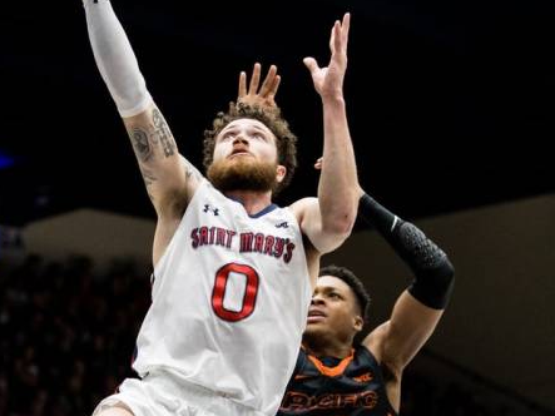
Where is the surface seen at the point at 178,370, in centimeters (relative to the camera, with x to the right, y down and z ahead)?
(-32, 53, 397)

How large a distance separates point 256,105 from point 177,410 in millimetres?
1383

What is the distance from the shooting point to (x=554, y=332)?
2146cm

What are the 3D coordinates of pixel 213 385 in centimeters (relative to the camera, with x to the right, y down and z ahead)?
(-21, 58, 396)

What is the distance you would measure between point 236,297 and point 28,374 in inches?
442

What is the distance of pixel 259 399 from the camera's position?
161 inches

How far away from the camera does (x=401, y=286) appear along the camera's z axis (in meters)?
22.8

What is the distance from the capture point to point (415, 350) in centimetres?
541

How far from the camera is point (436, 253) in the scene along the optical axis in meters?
5.18

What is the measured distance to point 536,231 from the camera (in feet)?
71.7

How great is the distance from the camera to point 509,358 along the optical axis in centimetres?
2206

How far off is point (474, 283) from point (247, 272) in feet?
62.5

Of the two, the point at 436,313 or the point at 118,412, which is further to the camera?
the point at 436,313

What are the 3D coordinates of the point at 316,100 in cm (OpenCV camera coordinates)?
(51, -140, 1586)

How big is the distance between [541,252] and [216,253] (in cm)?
1831

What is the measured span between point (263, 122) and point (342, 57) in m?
0.51

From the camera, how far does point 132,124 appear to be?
13.6ft

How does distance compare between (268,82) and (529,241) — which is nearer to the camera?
(268,82)

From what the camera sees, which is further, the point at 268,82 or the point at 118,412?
the point at 268,82

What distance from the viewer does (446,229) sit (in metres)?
23.1

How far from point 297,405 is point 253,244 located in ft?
4.14

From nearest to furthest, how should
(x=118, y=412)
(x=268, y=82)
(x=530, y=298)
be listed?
(x=118, y=412), (x=268, y=82), (x=530, y=298)

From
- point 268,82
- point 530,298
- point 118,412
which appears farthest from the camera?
point 530,298
